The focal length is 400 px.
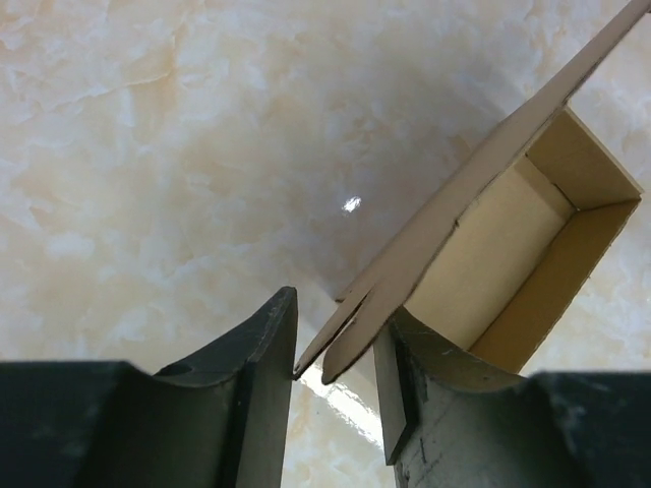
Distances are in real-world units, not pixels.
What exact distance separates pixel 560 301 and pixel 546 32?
21.8 cm

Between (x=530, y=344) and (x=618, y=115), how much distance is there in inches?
8.52

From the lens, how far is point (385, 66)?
0.279 meters

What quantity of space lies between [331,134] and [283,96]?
0.040 metres

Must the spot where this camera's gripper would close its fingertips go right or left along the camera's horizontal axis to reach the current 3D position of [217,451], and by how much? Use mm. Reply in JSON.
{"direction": "left", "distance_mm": 17}

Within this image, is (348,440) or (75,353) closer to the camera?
(75,353)

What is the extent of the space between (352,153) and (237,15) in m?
0.119

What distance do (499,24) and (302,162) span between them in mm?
193

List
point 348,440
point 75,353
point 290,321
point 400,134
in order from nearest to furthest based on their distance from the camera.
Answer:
1. point 290,321
2. point 75,353
3. point 348,440
4. point 400,134

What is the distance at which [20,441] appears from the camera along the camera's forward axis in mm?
31

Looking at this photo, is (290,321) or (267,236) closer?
(290,321)

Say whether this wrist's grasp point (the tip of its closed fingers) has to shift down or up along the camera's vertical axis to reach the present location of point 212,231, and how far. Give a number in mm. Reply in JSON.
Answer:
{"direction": "up", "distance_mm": 27}

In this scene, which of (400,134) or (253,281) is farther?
(400,134)

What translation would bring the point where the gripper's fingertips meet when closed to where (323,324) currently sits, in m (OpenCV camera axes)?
(-0.005, 0.031, 0.100)

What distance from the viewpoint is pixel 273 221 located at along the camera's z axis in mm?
251

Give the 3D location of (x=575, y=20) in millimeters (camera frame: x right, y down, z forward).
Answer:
(197, -181, 317)

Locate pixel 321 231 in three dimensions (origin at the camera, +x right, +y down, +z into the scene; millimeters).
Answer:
(-6, -9, 257)

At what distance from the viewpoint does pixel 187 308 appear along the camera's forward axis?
235 millimetres

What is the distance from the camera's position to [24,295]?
0.219 m

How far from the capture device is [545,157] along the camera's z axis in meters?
0.279

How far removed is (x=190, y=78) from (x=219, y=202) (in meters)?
0.082

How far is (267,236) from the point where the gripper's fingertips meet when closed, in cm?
11.1

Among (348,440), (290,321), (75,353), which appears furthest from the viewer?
(348,440)

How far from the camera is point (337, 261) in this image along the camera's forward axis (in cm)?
25.6

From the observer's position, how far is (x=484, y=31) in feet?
0.980

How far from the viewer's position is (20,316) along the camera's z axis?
21.8cm

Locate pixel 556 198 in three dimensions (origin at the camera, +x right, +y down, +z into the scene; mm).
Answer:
(169, -34, 294)
